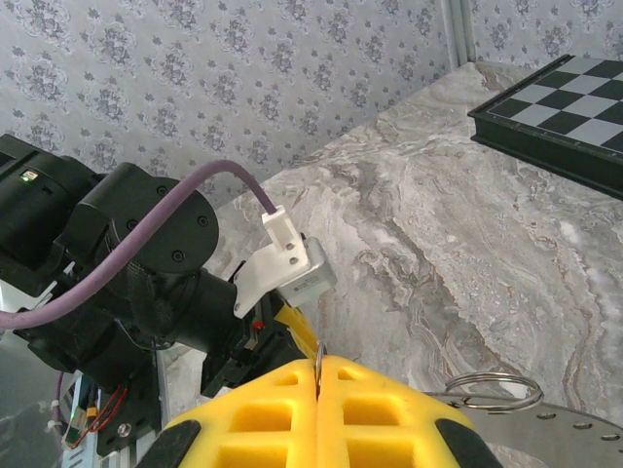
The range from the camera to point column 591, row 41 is 55.6 centimeters.
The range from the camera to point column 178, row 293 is 25.0 centimeters.
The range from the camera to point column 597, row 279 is 33.4 centimeters.
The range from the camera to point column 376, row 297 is 41.2 centimeters.
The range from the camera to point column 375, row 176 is 57.9 centimeters.
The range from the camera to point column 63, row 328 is 37.0 centimeters.
